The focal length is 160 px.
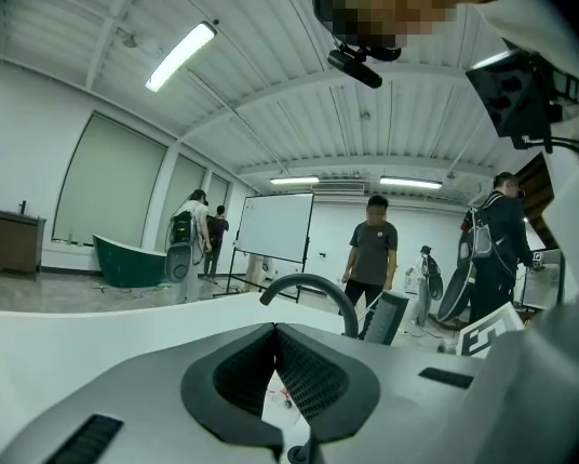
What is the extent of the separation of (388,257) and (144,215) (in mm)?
5445

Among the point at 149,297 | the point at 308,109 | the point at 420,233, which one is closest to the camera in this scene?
the point at 149,297

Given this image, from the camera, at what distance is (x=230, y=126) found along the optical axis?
12.202 feet

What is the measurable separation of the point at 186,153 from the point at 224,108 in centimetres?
193.3

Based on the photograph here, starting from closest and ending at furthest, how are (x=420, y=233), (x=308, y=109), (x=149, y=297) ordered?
(x=149, y=297)
(x=308, y=109)
(x=420, y=233)

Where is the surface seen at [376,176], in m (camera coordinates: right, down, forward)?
(2.897, -1.854, 5.054)

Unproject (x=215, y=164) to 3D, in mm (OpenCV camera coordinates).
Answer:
(-2526, -2374, 5150)

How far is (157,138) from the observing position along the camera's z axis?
331.9 centimetres

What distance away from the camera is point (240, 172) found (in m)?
5.63

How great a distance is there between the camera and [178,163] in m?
4.09

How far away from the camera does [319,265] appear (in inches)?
222.85

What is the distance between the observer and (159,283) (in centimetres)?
283.4

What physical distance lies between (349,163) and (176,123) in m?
5.04

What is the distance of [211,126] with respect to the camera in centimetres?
350.4

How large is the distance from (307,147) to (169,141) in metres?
3.97

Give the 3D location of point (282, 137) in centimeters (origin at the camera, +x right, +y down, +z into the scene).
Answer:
(-16.2, -260.7, 421.0)

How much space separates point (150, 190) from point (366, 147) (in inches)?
236.07

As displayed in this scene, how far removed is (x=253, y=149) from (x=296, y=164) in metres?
1.43

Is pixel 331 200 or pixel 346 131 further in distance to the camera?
pixel 331 200

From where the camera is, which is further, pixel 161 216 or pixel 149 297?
pixel 161 216

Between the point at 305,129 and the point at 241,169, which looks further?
the point at 241,169

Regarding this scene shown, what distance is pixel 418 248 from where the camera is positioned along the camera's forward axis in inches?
198.30

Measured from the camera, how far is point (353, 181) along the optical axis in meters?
5.38
